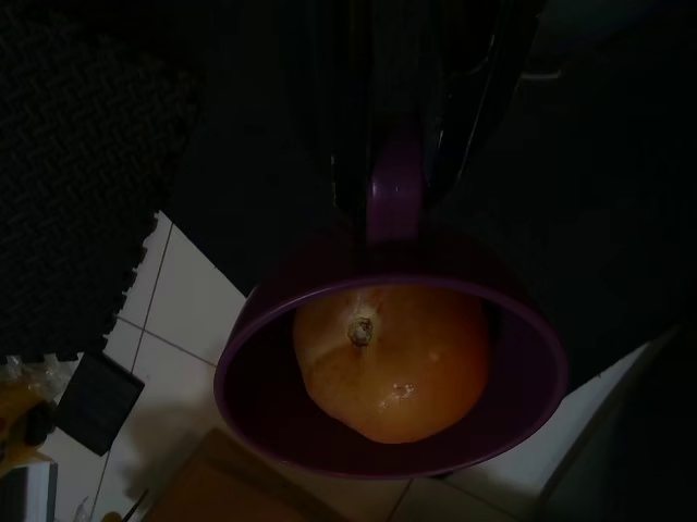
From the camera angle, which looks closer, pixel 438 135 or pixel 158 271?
pixel 438 135

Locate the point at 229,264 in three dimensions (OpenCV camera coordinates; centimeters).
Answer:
(-17.8, 1.3, 66.5)

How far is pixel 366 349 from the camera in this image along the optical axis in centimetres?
13.1

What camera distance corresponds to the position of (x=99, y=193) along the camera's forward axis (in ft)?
1.998

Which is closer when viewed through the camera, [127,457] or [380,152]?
[380,152]

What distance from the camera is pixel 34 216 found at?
0.606m

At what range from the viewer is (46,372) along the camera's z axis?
2.197ft

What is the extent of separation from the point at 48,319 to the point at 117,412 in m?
0.171

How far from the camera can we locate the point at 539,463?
0.642 metres

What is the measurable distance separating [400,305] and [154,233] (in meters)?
0.623

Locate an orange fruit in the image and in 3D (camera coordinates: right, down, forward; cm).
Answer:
(391, 359), at (1.3, 3.0, 12.9)

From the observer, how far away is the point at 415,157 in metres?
0.086

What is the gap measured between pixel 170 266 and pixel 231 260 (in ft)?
0.296

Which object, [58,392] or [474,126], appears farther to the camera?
[58,392]

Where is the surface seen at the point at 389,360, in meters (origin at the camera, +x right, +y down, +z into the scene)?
(0.012, 0.030, 0.129)

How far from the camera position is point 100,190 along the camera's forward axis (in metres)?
0.608

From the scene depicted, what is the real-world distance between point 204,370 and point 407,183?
2.152 feet

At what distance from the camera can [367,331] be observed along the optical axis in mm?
129
